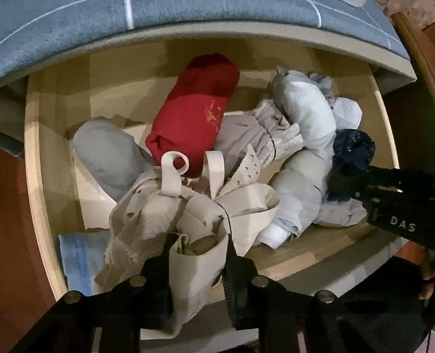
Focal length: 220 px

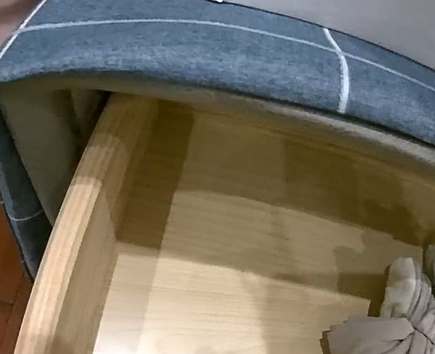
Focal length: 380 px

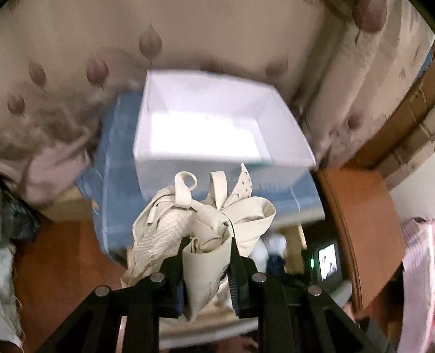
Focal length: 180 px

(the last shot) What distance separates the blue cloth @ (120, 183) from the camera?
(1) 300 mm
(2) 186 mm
(1)
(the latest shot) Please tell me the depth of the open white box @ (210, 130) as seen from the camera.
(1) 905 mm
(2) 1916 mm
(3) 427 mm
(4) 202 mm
(3)
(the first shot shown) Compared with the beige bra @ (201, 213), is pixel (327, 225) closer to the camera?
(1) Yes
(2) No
(2)
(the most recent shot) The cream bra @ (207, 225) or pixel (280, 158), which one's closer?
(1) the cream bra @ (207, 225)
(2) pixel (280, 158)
(1)
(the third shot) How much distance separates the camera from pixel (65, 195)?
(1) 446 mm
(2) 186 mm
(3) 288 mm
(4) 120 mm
(1)
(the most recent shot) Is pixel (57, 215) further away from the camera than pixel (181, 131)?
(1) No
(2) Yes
(2)
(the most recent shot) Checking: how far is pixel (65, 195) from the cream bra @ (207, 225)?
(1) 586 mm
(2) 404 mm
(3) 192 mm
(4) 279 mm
(1)
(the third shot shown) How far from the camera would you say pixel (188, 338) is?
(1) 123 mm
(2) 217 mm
(2)
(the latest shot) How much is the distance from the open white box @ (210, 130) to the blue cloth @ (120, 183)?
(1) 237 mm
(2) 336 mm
(1)
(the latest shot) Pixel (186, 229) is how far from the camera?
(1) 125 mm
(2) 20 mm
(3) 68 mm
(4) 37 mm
(1)
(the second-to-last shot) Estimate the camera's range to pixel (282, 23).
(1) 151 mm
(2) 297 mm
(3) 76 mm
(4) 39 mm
(1)
